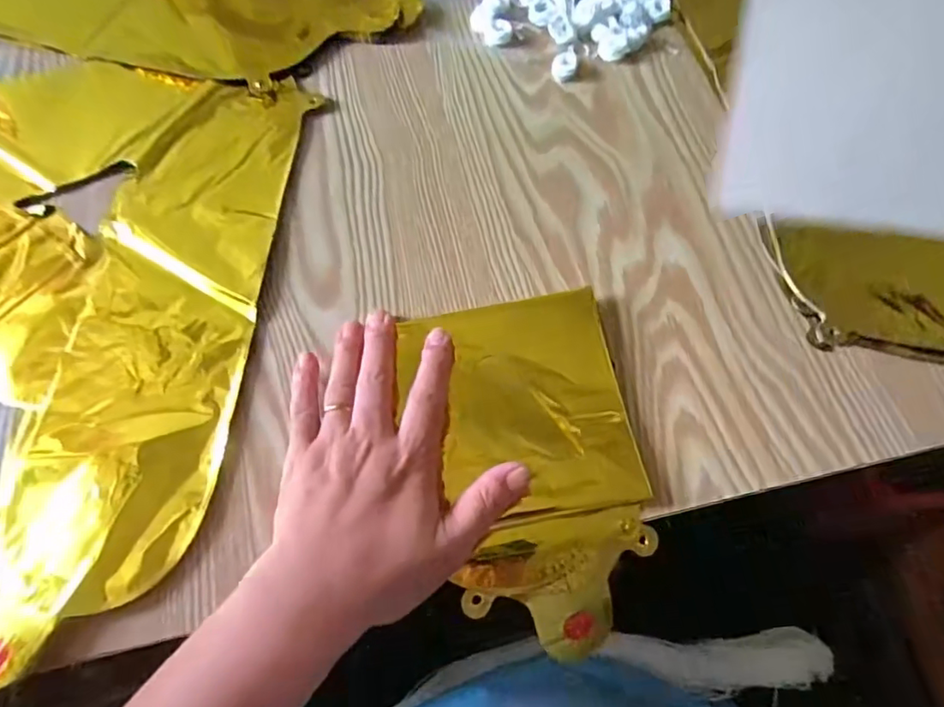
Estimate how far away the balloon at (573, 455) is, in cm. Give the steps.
Edges: (479, 307), (581, 658)
Physical size ≈ 20.2 cm
Size in the image = √((581 − 479)² + (658 − 307)²) = 366 px
Focal length ≈ 560 px
Depth = focal length × physical size / size in the image = 560 × 20.2 / 366 = 30.9 cm
